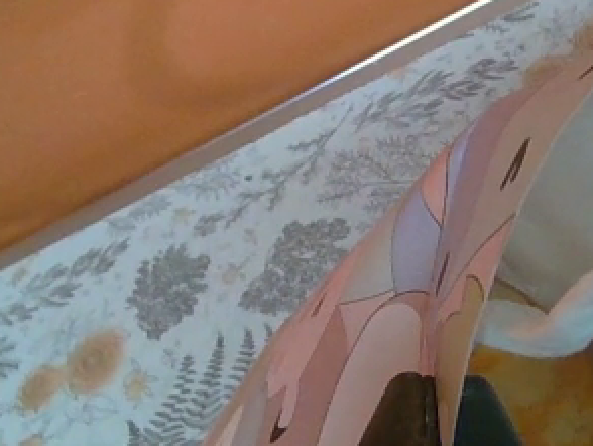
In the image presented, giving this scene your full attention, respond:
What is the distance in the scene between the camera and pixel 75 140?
0.577m

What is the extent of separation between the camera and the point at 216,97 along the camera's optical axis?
1.852 ft

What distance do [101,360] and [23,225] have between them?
0.181 m

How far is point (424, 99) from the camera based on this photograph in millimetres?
475

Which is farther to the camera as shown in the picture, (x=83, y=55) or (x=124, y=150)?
(x=124, y=150)

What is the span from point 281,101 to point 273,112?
18 mm

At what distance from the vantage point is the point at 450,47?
48.6 centimetres

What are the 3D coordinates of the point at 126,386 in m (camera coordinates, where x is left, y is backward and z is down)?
(0.094, -0.476, 0.091)

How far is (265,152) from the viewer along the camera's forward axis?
1.715 feet

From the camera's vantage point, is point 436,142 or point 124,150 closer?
point 436,142

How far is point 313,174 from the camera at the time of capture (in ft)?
1.604

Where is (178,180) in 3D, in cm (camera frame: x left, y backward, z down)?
(7.8, -55.4, -3.0)

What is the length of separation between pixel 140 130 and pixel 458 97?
23.7cm

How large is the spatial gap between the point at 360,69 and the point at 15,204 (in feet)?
0.900

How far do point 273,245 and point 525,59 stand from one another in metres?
0.186

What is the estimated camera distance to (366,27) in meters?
0.533

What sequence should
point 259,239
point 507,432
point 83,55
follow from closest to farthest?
point 507,432 → point 259,239 → point 83,55

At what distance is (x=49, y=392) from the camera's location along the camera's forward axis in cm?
50.6

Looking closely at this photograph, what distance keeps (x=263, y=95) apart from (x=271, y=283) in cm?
16.4

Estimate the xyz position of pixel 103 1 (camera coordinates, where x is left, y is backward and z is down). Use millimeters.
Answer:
(118, -497, -137)

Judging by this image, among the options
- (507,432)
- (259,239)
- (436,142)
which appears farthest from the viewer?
(259,239)

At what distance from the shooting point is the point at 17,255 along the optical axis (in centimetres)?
62.0

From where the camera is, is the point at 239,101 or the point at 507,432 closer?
the point at 507,432
